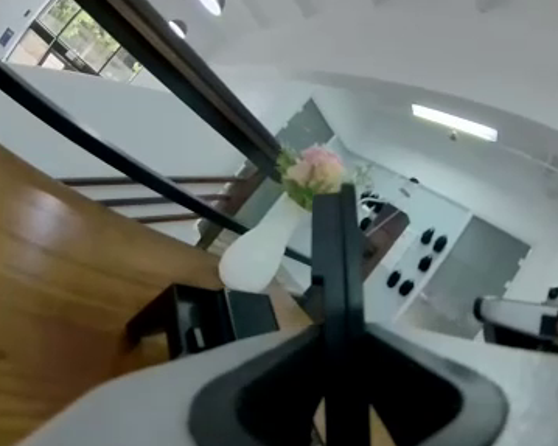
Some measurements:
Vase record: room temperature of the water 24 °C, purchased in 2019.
Of the point at (516, 174) and the point at (237, 86), which lies nearer to the camera? point at (516, 174)
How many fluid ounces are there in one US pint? There are 16 US fluid ounces in one US pint.
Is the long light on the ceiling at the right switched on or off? It is switched on and glowing white.
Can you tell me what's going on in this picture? A tilted wrist-camera view shows a black gripper in front of a white vase of flowers on a wooden surface, inside a white-walled room with railings and ceiling lights.
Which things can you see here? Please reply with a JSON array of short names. ["white vase", "pink and yellow flowers", "wooden surface", "black box-like object", "black gripper", "railing", "window", "ceiling light"]
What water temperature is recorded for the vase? 24 °C
how much behind the point at (199, 319) is the point at (530, 199)
Report lengths in m. Digits only. 1.84
